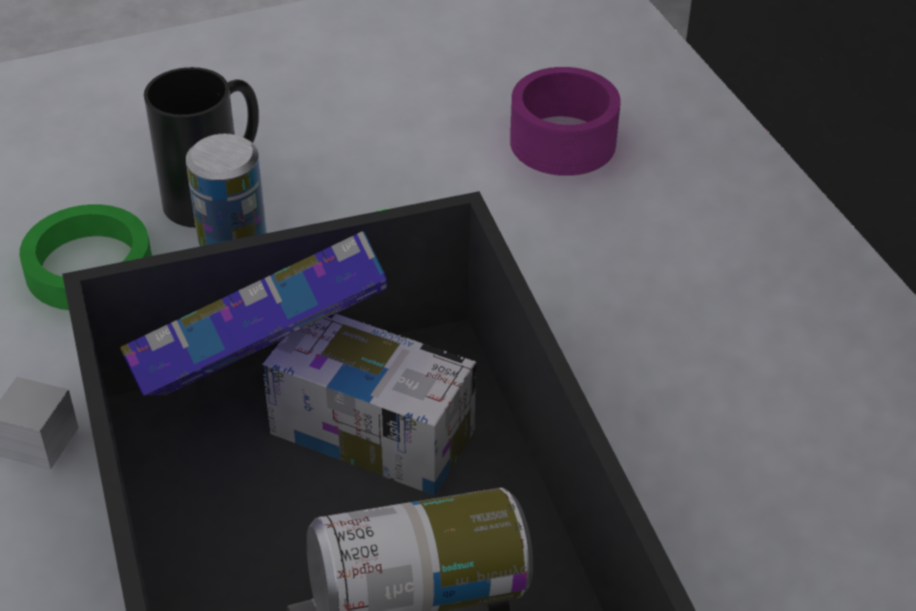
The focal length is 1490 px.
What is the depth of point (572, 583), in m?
0.976
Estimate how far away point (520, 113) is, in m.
1.271
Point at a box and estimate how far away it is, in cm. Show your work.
Location: (255, 317)
Edge pixels: (134, 375), (377, 259)
Size in pixels = √((377 - 134)² + (375 - 259)²) = 269 px
Actual size ≈ 17.3 cm
Depth = focal length × actual size / size in pixels = 1490 × 17.3 / 269 = 95.8 cm
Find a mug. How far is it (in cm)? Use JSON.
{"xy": [190, 129], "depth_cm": 116.3}
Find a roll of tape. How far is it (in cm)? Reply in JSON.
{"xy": [73, 229], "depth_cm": 121.4}
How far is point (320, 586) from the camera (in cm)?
85.6
